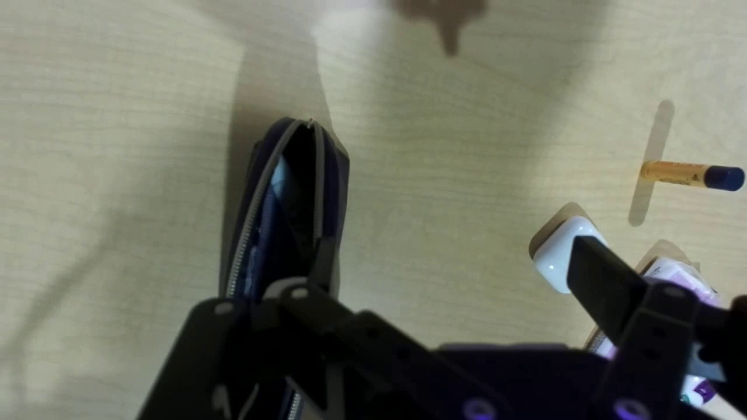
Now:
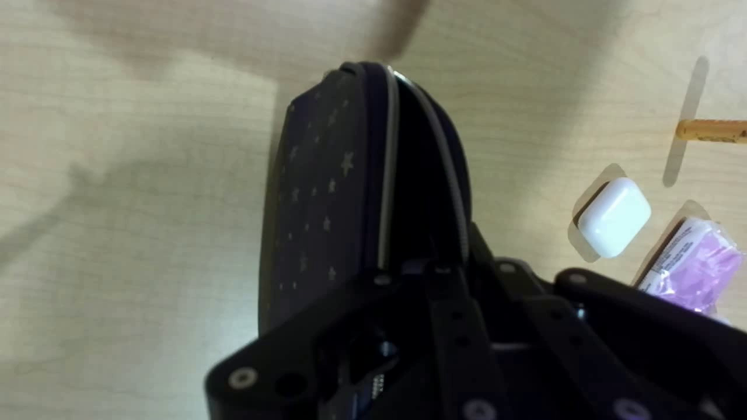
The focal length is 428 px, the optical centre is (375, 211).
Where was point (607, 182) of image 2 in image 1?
[564, 220]
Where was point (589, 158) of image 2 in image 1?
[544, 196]
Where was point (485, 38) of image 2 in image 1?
[432, 88]
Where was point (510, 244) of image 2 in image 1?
[464, 276]
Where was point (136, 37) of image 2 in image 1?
[126, 96]
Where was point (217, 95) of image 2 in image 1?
[191, 140]
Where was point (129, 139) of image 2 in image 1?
[118, 176]
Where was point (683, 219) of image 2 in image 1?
[654, 259]
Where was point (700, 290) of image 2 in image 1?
hidden
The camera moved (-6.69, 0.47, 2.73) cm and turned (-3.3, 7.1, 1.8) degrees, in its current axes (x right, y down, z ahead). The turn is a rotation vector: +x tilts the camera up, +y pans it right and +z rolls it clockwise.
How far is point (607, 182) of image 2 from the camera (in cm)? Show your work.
In image 1: (564, 220)
Lens distortion: small
Without the rotation = (564, 220) rotated by (3.3, -7.1, -1.8) degrees = (504, 191)
Parallax in x = 504 - 607 = -103 px
Pixels from centre = 504 - 375 = 129 px
Depth = (focal length * move right - pixels from centre * move ahead) / parallax = (428 * (-6.69) - 129 * 2.73) / (-103) = (-2863.32 - 352.17) / (-103) = -3215.49 / (-103) = 31.2 cm
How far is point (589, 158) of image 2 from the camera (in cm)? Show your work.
In image 1: (544, 196)
Lens distortion: small
Without the rotation = (544, 196) rotated by (3.3, -7.1, -1.8) degrees = (485, 168)
Parallax in x = 485 - 589 = -104 px
Pixels from centre = 485 - 375 = 110 px
Depth = (focal length * move right - pixels from centre * move ahead) / parallax = (428 * (-6.69) - 110 * 2.73) / (-104) = (-2863.32 - 300.3) / (-104) = -3163.62 / (-104) = 30.4 cm
